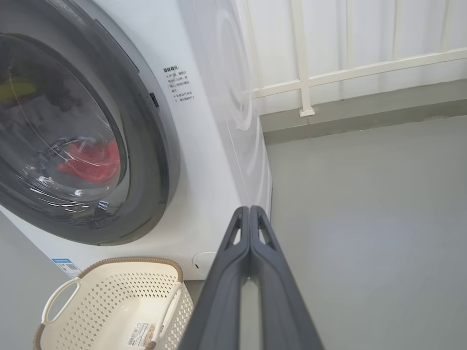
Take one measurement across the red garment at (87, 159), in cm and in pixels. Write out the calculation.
Physical size ≈ 7.9 cm
Endpoints: (87, 145), (89, 181)
Size in pixels = sqrt((89 - 87)^2 + (181 - 145)^2) = 36 px
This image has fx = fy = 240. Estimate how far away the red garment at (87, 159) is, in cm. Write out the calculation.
Distance from the camera = focal length * physical size / size in pixels = 240 * 7.9 / 36 = 52.7 cm
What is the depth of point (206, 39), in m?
0.34
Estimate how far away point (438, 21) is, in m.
0.86
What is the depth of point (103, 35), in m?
0.27
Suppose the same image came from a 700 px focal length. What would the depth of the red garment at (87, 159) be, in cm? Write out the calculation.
Distance from the camera = focal length * physical size / size in pixels = 700 * 7.9 / 36 = 153.6 cm
